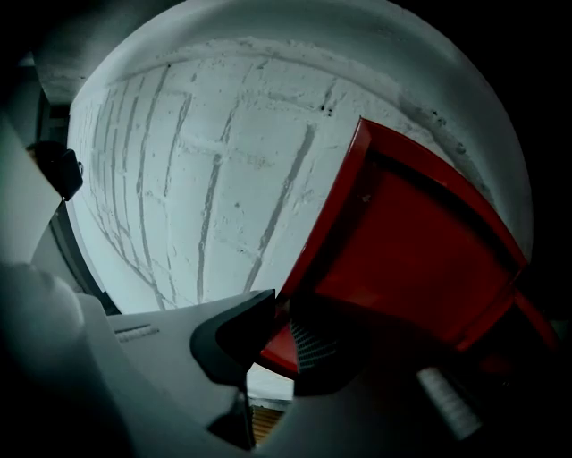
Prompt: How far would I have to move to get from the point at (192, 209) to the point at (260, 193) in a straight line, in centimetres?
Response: Around 7.5 centimetres, point to point.

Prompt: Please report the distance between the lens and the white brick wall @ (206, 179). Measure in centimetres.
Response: It's 10.2 centimetres away.

